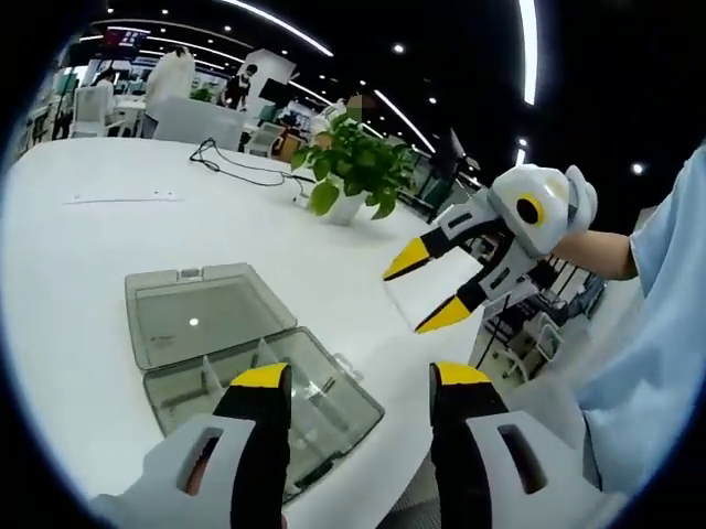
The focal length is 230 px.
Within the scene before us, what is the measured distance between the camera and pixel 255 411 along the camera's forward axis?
6.6 cm

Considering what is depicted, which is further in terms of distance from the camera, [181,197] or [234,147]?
[234,147]

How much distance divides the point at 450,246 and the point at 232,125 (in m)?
1.18

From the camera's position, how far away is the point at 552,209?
122mm

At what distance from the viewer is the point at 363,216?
2.988 feet

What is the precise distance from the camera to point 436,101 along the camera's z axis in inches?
141.36

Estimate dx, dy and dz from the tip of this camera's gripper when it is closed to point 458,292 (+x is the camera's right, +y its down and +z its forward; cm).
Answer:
(8.1, -3.3, 6.9)

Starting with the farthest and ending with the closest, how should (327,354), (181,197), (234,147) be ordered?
(234,147) → (181,197) → (327,354)

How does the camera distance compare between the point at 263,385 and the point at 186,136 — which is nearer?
the point at 263,385

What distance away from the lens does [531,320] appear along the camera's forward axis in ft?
6.88

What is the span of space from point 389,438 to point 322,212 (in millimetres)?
533

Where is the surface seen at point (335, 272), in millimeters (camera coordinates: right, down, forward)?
(-43, 18, 438)

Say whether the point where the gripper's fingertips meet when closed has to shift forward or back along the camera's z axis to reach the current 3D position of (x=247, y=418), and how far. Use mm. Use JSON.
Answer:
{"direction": "back", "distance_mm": 55}

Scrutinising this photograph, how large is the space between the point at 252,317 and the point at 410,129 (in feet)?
19.00

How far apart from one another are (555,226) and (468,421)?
15.2 centimetres

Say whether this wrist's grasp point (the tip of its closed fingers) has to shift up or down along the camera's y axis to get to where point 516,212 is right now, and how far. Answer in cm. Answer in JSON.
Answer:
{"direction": "up", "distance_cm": 10.0}

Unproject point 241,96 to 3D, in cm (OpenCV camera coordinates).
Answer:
(-188.9, -268.3, 266.9)

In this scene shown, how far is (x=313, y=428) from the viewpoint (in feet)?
0.46

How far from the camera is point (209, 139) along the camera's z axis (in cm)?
53.6

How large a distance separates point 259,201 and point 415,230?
890 mm

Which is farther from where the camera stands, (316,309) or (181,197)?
(181,197)

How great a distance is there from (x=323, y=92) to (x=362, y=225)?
5.64 metres

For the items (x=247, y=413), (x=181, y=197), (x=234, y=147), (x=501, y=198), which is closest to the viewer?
(x=247, y=413)

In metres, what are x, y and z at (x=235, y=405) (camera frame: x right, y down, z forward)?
(-0.046, 0.054, 0.067)

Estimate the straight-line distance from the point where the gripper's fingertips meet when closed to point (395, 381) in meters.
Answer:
0.19

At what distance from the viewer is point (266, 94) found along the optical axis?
8.771 feet

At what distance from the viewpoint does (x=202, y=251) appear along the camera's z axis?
287 mm
